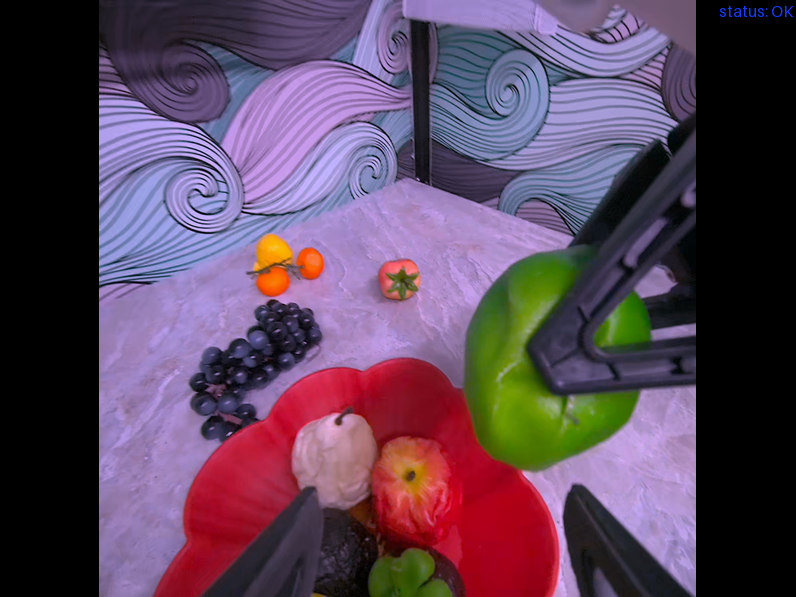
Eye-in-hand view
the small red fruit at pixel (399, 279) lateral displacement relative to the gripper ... Left by 5.9 centimetres.
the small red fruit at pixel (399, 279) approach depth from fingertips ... 35.1 centimetres.
